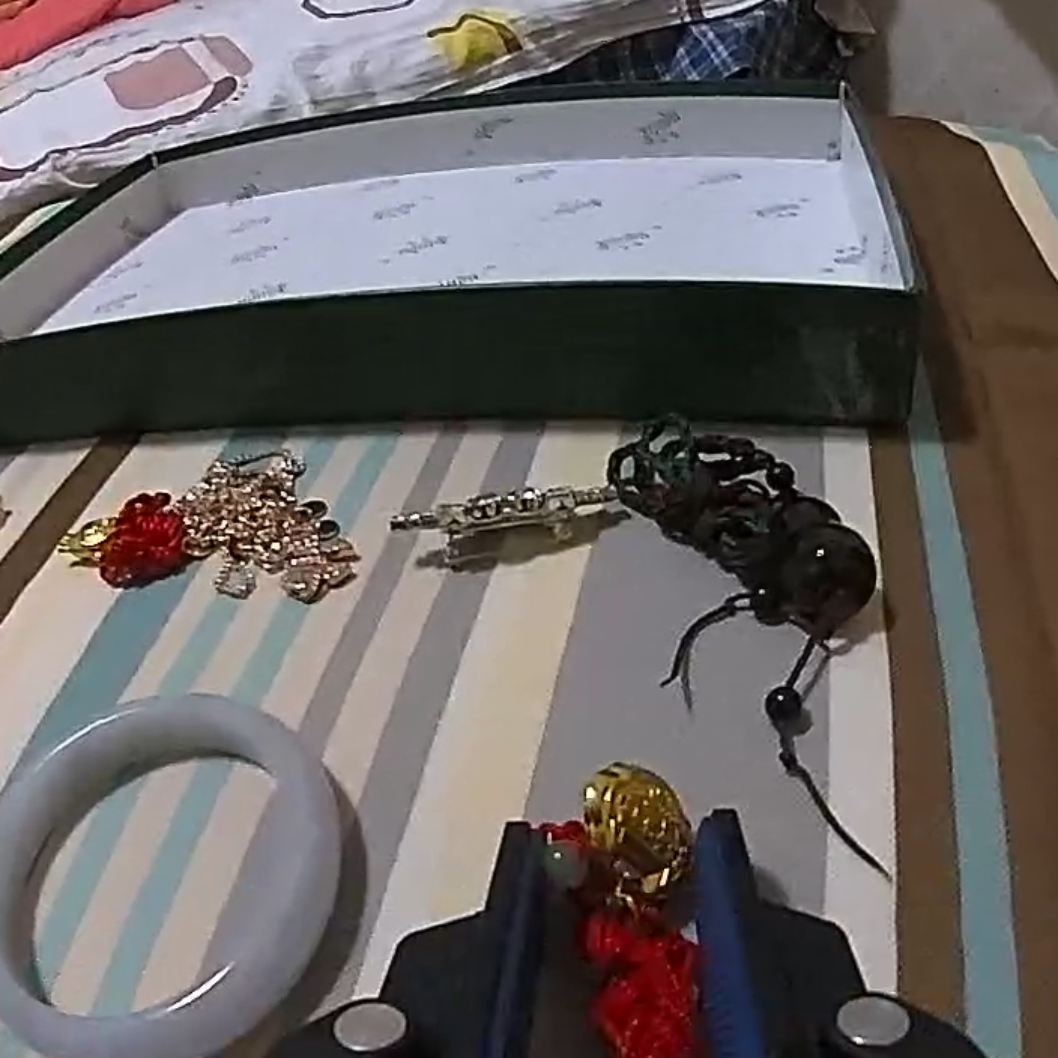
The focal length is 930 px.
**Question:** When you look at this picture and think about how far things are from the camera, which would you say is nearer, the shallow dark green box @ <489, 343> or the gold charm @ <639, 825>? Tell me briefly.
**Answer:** The gold charm.

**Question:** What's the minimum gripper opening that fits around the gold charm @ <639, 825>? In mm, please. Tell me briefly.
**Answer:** The gold charm @ <639, 825>: about 13 millimeters.

